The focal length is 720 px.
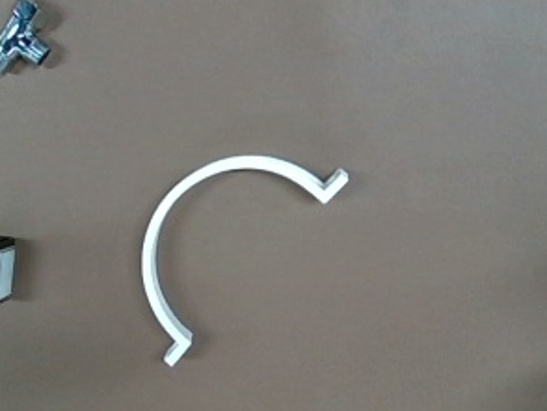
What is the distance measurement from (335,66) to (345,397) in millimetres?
260

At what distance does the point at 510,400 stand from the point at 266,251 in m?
0.228

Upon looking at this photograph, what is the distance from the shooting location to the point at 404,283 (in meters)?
0.569

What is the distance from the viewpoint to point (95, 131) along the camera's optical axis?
0.544 meters

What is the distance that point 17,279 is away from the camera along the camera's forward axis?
22.02 inches

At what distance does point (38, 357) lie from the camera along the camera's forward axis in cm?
56.9

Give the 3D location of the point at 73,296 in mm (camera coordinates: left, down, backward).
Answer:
(158, 72, -563)

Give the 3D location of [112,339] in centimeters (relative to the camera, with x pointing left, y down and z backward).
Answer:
(12.8, 10.6, -56.9)

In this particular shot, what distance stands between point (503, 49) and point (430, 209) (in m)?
0.131

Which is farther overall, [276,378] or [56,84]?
[276,378]

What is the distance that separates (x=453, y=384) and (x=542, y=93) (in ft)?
0.772

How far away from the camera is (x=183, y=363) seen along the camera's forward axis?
22.57 inches

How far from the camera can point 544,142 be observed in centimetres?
55.7

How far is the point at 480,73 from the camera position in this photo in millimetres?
547

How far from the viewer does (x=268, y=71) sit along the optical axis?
0.542 m

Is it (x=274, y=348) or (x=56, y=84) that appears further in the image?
(x=274, y=348)

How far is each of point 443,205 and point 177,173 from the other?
8.09 inches

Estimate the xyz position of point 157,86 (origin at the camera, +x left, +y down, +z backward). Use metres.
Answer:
(0.088, -0.090, -0.541)

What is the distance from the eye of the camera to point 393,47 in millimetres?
542

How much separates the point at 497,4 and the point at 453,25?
0.117ft
